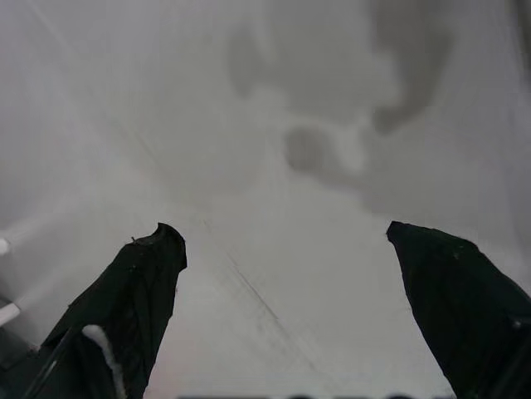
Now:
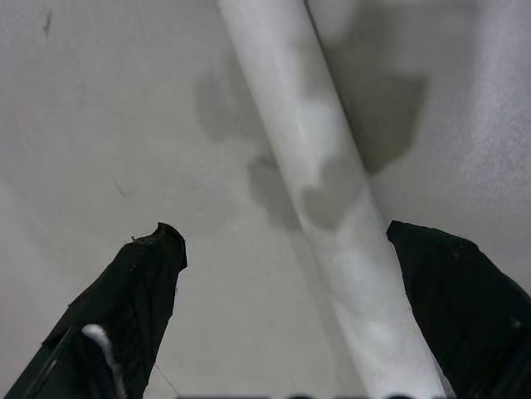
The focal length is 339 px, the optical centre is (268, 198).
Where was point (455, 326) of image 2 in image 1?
on the gripper
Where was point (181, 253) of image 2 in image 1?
on the gripper
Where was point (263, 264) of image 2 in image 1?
hidden
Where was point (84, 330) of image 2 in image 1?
on the gripper
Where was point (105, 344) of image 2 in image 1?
on the gripper
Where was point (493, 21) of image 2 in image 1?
out of view
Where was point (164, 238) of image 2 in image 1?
on the gripper
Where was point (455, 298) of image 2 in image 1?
on the gripper
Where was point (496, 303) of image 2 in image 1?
on the gripper
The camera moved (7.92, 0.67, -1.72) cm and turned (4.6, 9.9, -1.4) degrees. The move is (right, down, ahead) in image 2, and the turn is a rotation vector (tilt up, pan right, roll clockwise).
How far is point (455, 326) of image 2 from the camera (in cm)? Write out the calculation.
Match in image 1: it moves with the camera, so can't triangulate
Depth ~ 7.4 cm
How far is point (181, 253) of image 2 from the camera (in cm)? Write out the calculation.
Match in image 1: it moves with the camera, so can't triangulate
Depth ~ 10.2 cm
